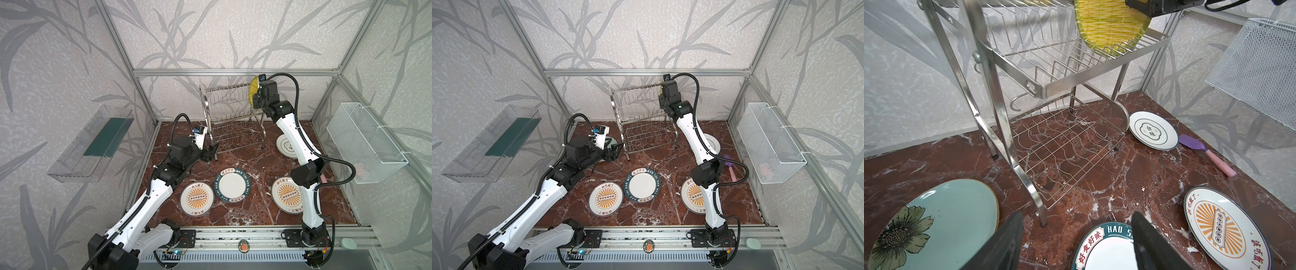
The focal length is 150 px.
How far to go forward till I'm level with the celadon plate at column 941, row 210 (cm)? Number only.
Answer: 16.6
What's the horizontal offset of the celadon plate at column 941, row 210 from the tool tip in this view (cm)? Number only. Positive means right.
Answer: -29.6
